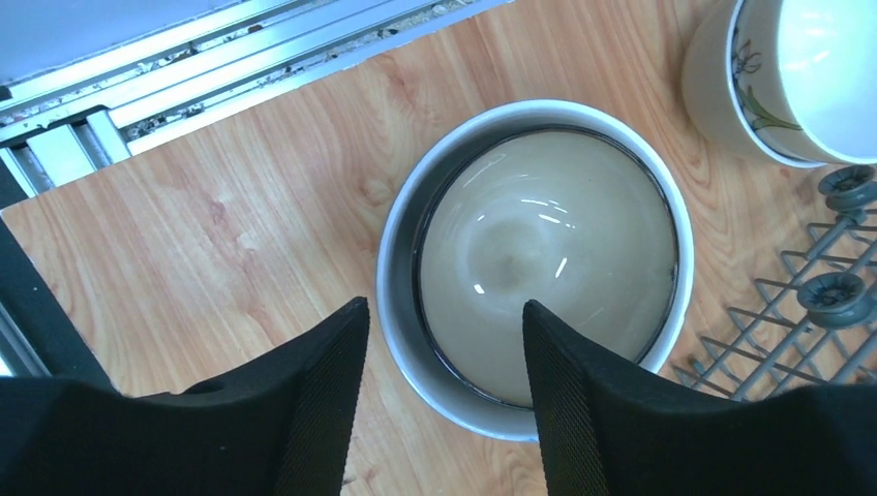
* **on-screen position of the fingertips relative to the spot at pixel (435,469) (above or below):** above
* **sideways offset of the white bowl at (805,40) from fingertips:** 8.1 in right
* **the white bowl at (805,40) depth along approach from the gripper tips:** 7.1 in
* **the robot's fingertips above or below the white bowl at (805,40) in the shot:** below
